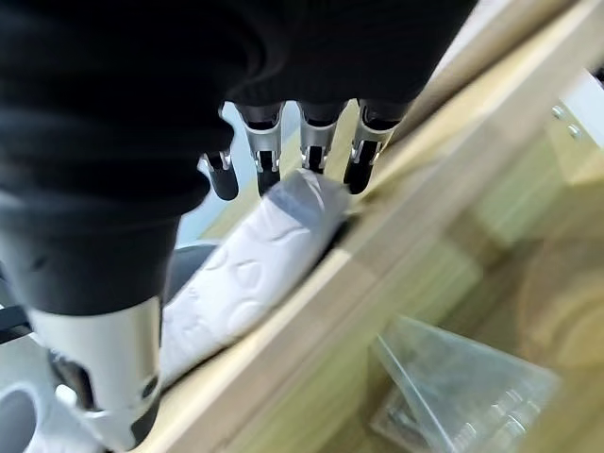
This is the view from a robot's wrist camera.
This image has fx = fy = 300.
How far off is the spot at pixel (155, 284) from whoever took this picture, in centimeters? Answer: Estimated at 6.6 centimeters.
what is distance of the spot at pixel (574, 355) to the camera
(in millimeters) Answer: Estimated at 218 millimeters.
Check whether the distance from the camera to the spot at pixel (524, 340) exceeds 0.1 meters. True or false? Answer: true
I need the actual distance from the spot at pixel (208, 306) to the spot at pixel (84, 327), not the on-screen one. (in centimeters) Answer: Straight line: 7.6 centimeters.
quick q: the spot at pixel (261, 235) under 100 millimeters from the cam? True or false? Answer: false
